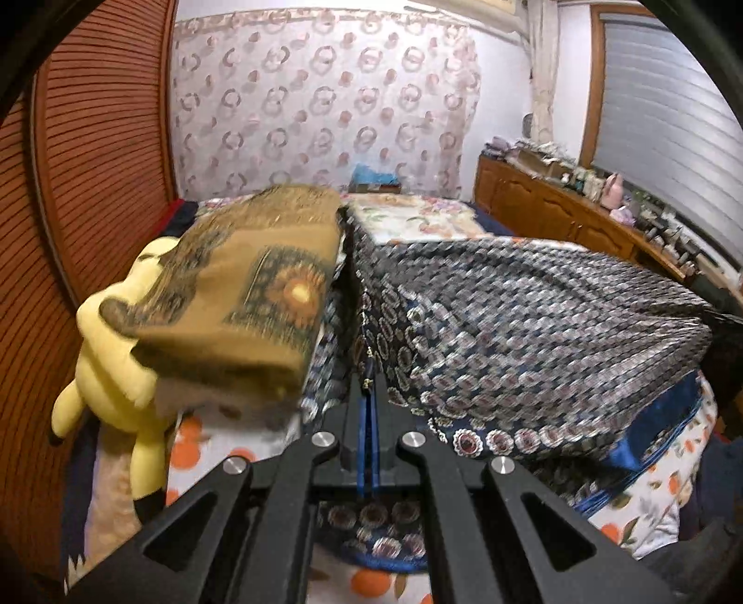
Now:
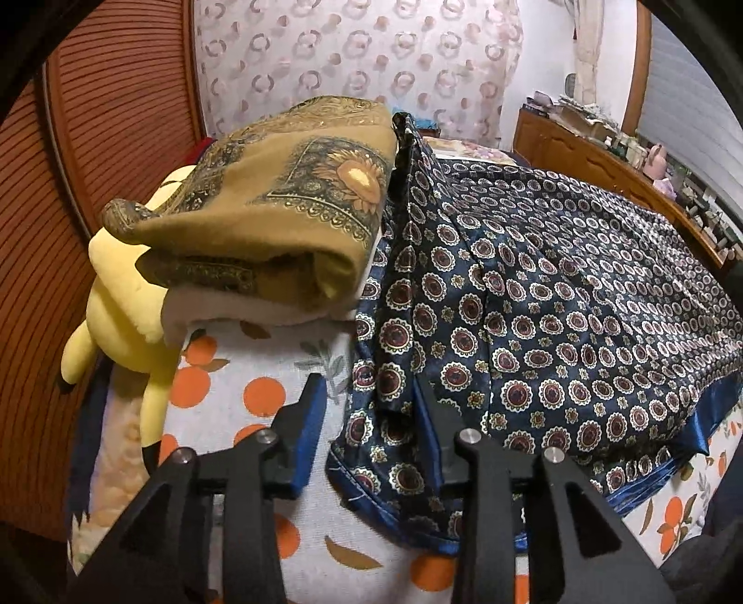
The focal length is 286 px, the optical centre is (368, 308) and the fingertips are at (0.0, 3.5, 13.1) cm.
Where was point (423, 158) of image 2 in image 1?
[363, 247]
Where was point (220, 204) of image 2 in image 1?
[197, 319]
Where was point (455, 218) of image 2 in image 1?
[386, 305]
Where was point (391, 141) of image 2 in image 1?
[334, 238]
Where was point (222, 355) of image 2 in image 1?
[207, 431]
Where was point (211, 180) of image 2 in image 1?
[187, 284]
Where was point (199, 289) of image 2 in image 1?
[185, 381]
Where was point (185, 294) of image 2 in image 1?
[173, 384]
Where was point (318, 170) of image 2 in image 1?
[268, 294]
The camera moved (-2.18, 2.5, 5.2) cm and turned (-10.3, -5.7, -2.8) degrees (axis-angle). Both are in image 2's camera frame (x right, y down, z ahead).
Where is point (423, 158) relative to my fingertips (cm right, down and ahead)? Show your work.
In image 1: (363, 247)
Lens distortion: too large to triangulate
Estimated depth ≈ 20.5 cm
Right of the camera ≈ 4.4 cm
Down from the camera ≈ -12.2 cm
Offset = (right, down, depth) - fingertips = (4.4, -12.2, 20.5) - (0.0, 3.5, 13.1) = (4.4, -15.7, 7.4) cm
Would the fingertips close on that exact spot? no
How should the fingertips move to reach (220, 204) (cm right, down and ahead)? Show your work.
In image 1: (197, 319)
Lens distortion: too large to triangulate
Estimated depth ≈ 15.5 cm
Right of the camera ≈ -9.4 cm
Down from the camera ≈ -6.6 cm
Offset = (right, down, depth) - fingertips = (-9.4, -6.6, 15.5) - (0.0, 3.5, 13.1) = (-9.4, -10.1, 2.4) cm
Would the fingertips close on that exact spot? no
